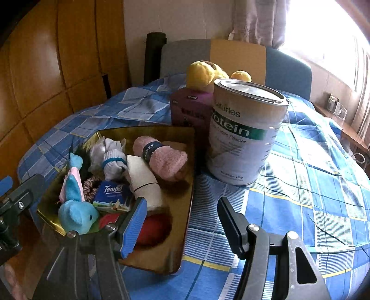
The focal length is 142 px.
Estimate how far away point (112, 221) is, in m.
0.159
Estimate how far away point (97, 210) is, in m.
0.197
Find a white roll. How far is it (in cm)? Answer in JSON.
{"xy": [145, 182], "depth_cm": 20.3}
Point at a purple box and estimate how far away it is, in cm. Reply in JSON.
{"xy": [192, 110], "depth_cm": 27.4}
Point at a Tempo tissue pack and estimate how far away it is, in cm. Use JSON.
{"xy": [111, 195], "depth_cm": 20.5}
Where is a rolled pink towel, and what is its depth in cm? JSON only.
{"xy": [161, 158], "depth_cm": 22.4}
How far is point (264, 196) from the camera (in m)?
0.227
